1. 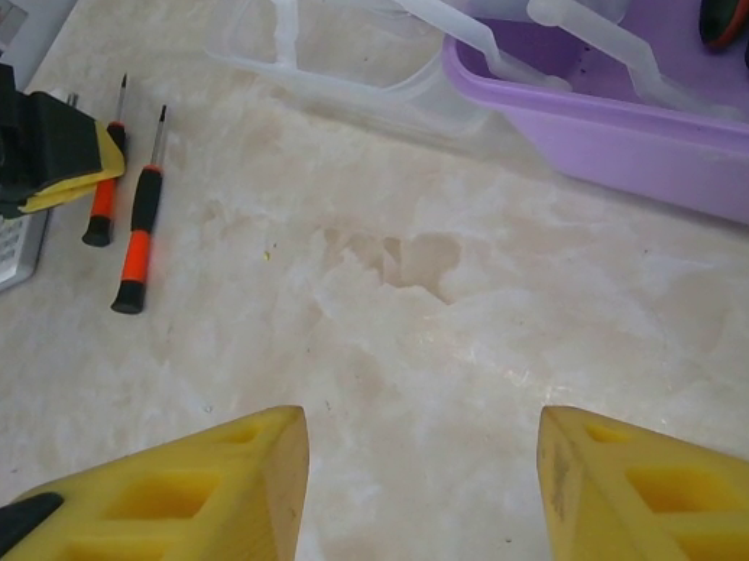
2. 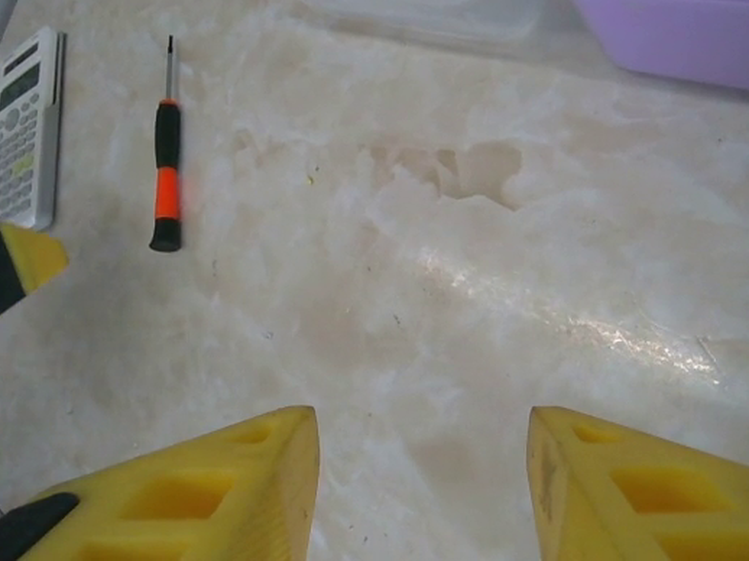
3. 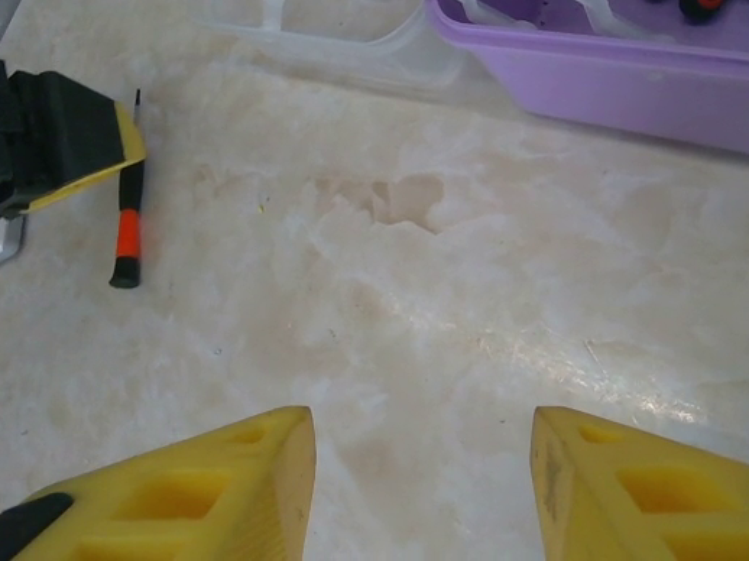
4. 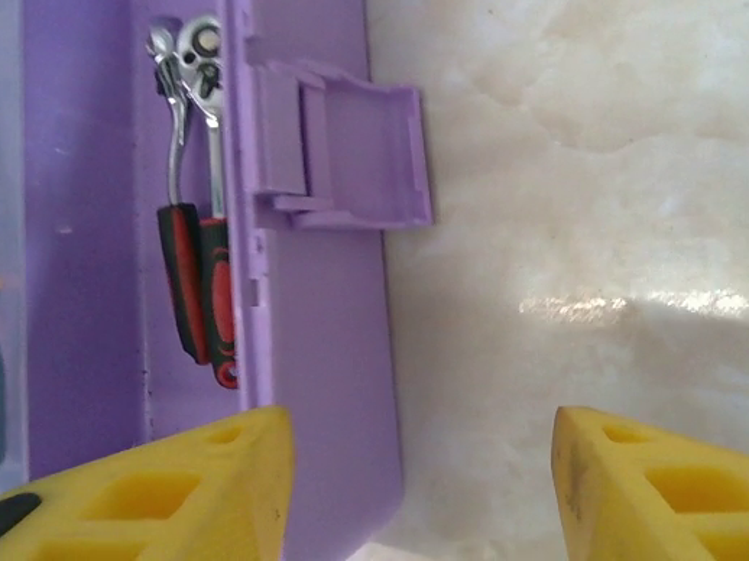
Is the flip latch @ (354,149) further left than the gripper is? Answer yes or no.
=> yes
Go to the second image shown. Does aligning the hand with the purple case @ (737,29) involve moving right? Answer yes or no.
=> yes
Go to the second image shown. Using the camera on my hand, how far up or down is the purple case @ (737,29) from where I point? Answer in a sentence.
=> The up/down offset of the purple case @ (737,29) from the tool axis, in the gripper frame, is 5.3cm up.
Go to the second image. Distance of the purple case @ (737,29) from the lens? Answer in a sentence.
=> From where the picture was taken, the purple case @ (737,29) is about 14.8cm away.
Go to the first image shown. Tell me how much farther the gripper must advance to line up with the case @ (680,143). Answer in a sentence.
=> Along the tool axis, the case @ (680,143) sits beyond the tool tip by 5.6cm.
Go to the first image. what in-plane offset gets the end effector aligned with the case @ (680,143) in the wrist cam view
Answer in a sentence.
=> Pointing the fingers straight at the case @ (680,143) calls for a shift of 6.0cm to the right and 3.2cm up.
